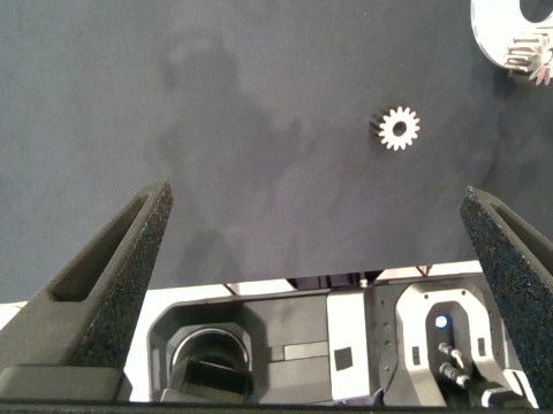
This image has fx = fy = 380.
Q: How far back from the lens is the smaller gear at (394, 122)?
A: approx. 35.6 cm
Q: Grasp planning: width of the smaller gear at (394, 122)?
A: approx. 4.4 cm
